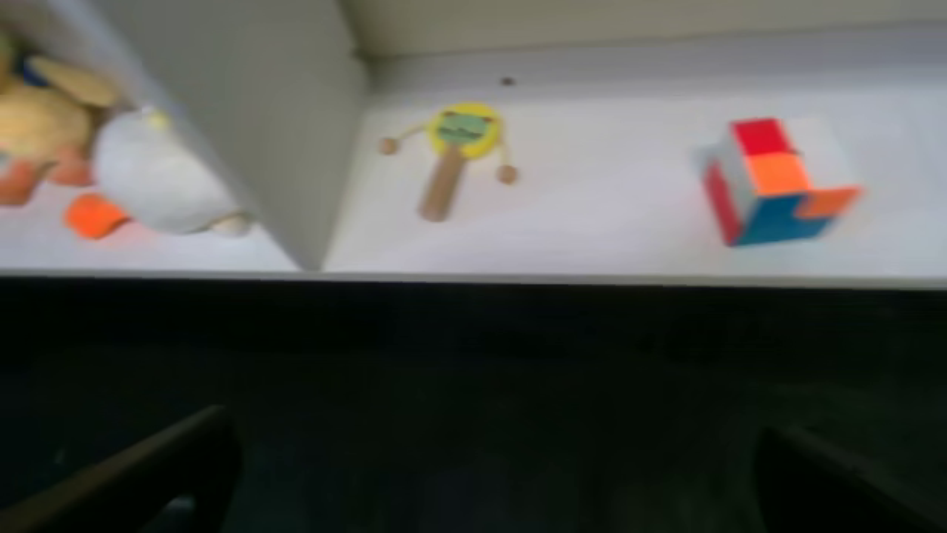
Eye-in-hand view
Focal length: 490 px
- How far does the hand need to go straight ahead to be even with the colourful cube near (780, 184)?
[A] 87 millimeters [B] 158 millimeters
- [B] 158 millimeters
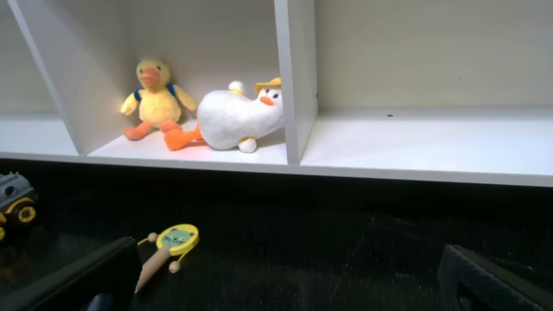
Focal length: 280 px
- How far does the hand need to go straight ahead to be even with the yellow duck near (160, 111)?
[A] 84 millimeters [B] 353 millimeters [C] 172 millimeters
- [B] 353 millimeters
